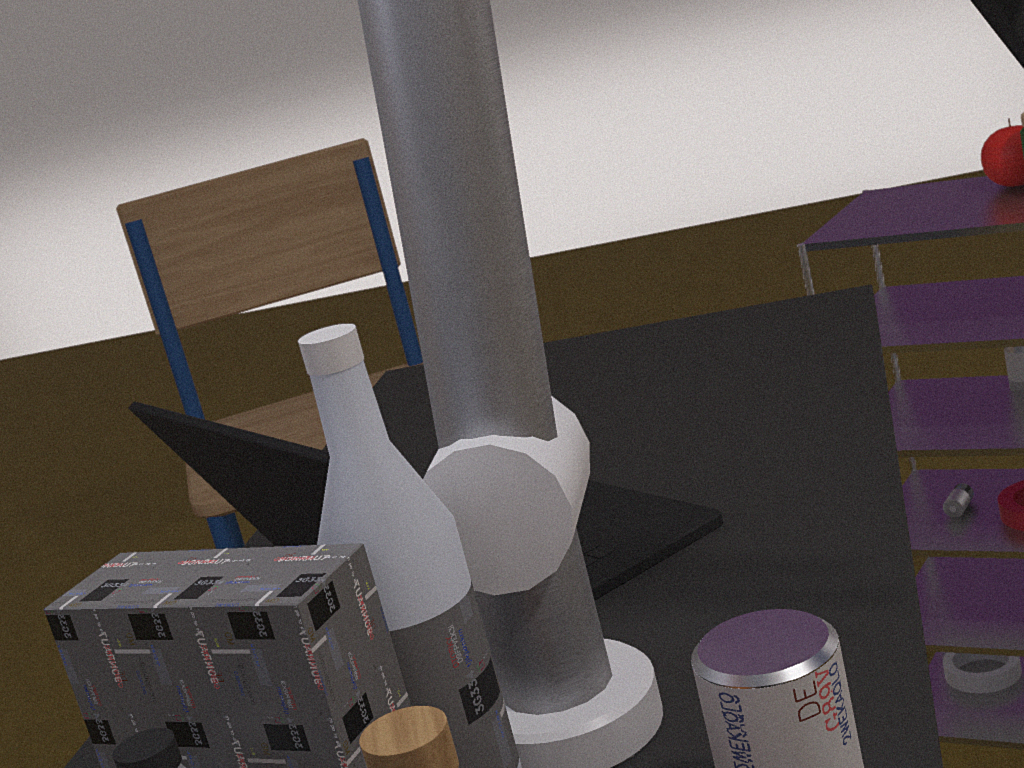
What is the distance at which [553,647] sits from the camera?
872mm

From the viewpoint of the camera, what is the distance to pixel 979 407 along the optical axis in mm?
1897

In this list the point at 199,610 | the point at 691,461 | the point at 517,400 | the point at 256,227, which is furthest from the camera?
the point at 256,227

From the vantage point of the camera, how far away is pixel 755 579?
1.064 m

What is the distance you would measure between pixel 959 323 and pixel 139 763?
4.368 ft

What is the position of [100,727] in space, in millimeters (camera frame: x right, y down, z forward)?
(-214, 179, 781)

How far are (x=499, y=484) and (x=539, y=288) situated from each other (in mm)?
4063

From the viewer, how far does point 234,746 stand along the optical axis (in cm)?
74.6

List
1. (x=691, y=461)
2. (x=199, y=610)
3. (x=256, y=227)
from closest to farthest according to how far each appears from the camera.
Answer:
1. (x=199, y=610)
2. (x=691, y=461)
3. (x=256, y=227)

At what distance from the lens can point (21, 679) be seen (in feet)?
9.388

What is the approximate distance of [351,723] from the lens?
2.377 feet

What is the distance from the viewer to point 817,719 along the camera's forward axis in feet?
2.380

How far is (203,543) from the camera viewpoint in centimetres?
333.8

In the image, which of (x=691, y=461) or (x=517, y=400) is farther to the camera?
(x=691, y=461)

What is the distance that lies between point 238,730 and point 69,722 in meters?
2.042

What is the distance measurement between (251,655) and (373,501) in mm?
99

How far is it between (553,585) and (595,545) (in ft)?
0.965

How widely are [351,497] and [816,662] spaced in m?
0.245

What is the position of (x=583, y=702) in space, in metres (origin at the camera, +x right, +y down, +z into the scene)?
(0.042, 0.188, 0.885)

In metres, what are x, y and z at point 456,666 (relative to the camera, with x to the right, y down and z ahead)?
(-0.029, 0.148, 0.784)

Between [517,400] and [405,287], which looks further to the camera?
[405,287]

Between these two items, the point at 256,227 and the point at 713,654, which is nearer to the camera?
the point at 713,654

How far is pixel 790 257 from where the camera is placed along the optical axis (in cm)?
448.2
